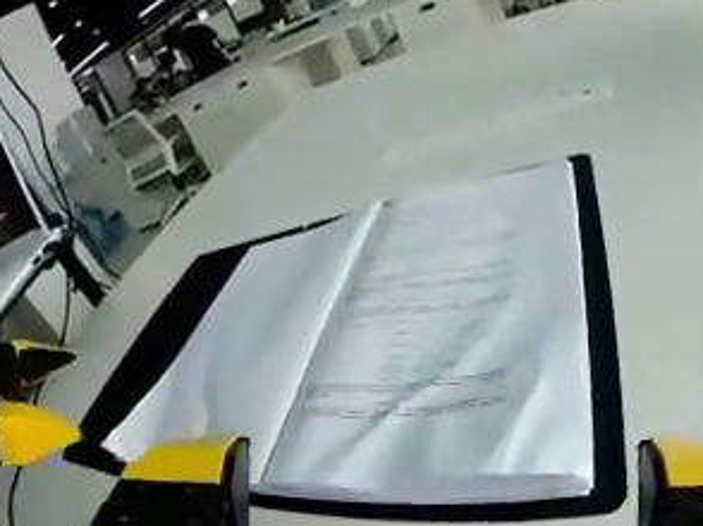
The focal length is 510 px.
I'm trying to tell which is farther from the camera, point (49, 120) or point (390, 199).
Point (49, 120).
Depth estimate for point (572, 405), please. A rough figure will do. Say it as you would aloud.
Twenty-two centimetres.
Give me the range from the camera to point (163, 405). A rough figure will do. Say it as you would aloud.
Forty centimetres.
